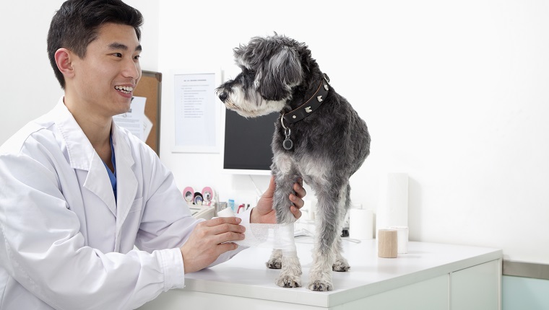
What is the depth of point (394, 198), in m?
2.383
